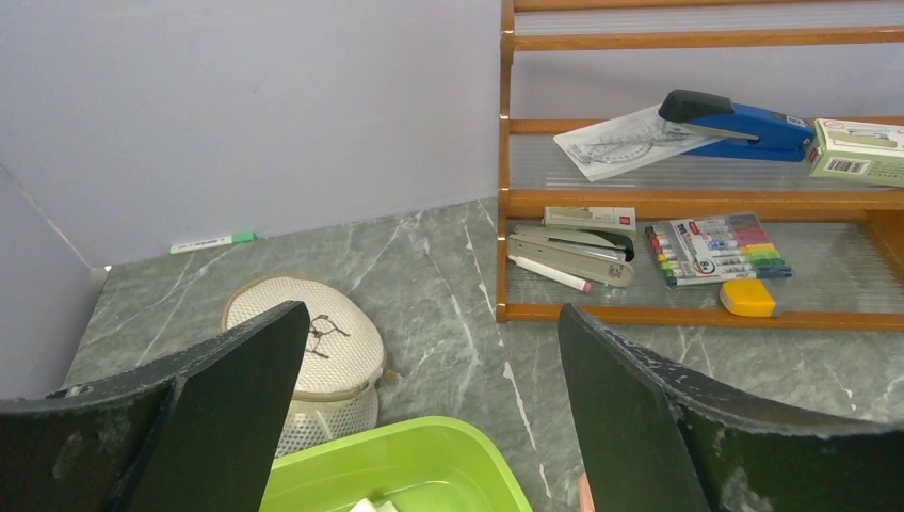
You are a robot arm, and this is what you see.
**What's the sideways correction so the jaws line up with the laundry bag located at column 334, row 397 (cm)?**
I'd say 9.5 cm to the left.

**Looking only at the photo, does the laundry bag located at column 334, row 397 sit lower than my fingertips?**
Yes.

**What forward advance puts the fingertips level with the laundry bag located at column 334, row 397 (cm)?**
About 7.6 cm.

